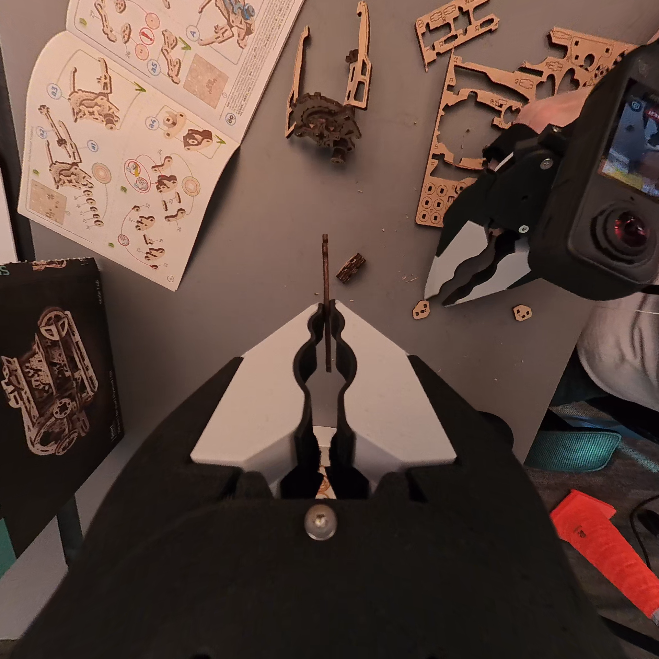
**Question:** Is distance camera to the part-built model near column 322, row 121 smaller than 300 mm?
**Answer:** yep

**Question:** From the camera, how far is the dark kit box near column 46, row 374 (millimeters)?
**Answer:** 210 mm

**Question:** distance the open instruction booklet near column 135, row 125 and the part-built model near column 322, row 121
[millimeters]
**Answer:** 149 mm

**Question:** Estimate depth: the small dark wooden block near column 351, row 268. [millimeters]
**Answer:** 268 mm

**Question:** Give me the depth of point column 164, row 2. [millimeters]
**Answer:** 209 mm

